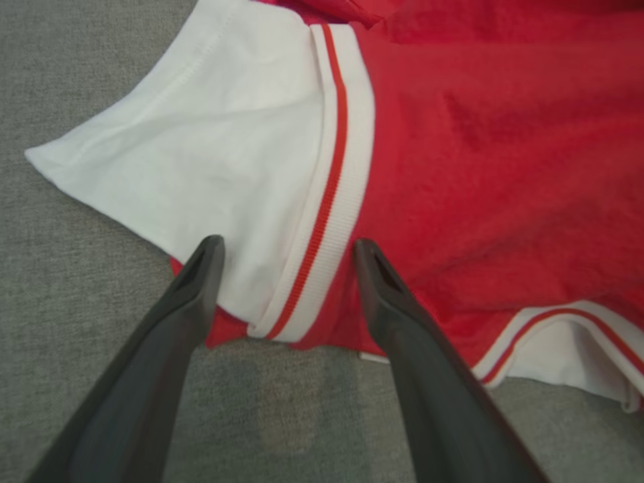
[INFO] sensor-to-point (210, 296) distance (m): 0.087
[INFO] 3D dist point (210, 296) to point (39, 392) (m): 0.061
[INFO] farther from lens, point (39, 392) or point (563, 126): point (563, 126)
